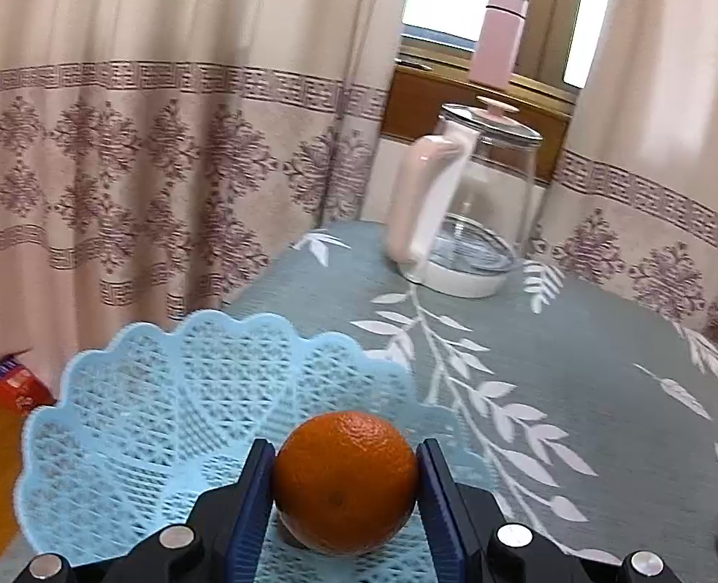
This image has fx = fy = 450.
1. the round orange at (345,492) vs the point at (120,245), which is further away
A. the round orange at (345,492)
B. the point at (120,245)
B. the point at (120,245)
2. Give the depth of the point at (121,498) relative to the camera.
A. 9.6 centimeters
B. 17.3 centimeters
B. 17.3 centimeters
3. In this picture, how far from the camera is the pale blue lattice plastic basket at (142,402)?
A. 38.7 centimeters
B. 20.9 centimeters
B. 20.9 centimeters
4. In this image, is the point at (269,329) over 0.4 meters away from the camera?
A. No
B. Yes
A. No
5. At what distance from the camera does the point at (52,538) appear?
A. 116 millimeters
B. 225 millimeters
A. 116 millimeters
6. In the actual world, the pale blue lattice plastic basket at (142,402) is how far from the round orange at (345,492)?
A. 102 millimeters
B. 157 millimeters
B. 157 millimeters
